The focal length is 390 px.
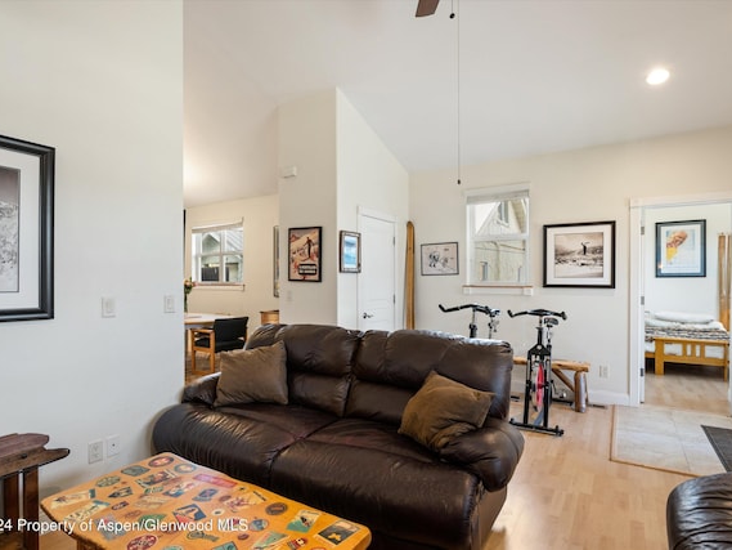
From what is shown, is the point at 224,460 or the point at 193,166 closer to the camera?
the point at 224,460

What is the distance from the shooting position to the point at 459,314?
15.6 feet

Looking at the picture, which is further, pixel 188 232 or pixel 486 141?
pixel 188 232

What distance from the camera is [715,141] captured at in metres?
3.56

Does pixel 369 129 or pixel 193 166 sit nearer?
pixel 369 129

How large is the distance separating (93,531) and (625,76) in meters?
4.20

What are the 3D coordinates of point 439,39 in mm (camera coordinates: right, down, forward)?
(575, -1832, 3049)

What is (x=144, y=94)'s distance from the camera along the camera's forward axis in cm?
257

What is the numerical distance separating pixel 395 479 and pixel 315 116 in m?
3.36

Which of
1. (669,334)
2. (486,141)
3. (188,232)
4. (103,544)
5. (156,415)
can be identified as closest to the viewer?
(103,544)

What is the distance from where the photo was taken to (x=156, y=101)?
8.65 ft

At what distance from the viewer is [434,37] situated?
305cm

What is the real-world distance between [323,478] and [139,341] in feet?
5.13

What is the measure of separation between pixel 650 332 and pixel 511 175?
9.60ft

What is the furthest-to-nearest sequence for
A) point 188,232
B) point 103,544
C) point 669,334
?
1. point 188,232
2. point 669,334
3. point 103,544

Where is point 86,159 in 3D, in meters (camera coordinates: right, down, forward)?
(-1.59, -0.66, 2.30)

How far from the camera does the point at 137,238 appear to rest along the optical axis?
254 centimetres

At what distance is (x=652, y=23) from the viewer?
2.59 metres

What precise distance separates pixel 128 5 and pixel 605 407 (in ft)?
16.8

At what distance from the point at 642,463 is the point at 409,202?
3566 mm

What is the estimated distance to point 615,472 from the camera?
2619 mm

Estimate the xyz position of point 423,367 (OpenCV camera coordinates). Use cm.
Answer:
(34, 55, 231)

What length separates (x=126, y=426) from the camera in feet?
8.13
